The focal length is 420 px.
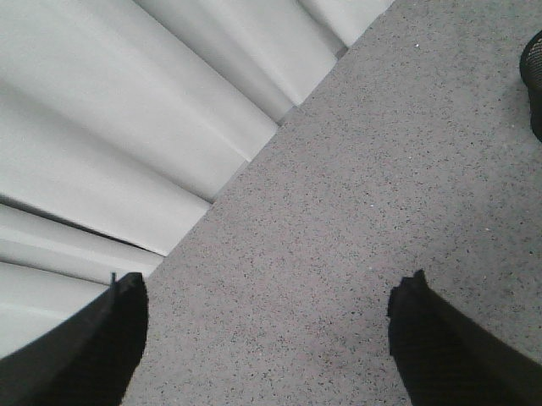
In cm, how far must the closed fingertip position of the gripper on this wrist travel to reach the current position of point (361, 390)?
35.4

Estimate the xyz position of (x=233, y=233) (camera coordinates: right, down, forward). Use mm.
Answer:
(-54, 67, 583)

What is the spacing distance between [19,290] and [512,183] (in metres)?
0.573

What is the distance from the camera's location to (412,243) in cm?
44.9

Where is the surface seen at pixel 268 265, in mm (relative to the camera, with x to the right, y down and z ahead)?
(-4, 101, 530)

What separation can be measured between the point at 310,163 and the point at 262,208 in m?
0.091

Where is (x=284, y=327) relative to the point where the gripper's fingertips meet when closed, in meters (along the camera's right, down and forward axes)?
(0.016, 0.131, 0.368)

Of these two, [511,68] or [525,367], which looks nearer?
[525,367]

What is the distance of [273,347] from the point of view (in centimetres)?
48.1

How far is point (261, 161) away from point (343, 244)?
0.621 ft

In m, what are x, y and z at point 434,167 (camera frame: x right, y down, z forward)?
(0.183, -0.021, 0.472)

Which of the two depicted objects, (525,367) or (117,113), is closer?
(525,367)

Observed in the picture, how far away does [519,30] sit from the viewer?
490 millimetres

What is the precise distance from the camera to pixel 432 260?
1.416 ft

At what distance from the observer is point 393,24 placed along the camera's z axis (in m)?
0.594

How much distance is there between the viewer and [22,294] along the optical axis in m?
0.521

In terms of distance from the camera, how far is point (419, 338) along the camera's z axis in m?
0.096

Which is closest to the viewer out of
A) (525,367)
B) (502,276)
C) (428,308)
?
(525,367)

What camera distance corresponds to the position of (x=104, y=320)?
0.085 m

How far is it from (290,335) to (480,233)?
0.230m

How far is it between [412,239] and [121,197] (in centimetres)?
35.1

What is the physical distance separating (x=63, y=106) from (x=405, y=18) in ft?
1.498

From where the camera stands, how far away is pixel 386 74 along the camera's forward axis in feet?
1.841

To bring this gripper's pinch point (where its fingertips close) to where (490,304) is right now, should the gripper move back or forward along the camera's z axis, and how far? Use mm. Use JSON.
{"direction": "forward", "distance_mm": 272}

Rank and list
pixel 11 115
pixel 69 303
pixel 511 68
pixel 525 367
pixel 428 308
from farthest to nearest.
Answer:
pixel 69 303 > pixel 511 68 > pixel 11 115 > pixel 428 308 > pixel 525 367

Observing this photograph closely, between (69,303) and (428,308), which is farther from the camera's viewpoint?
(69,303)

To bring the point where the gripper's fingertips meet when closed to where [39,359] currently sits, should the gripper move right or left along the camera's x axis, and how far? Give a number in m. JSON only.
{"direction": "left", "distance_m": 0.039}
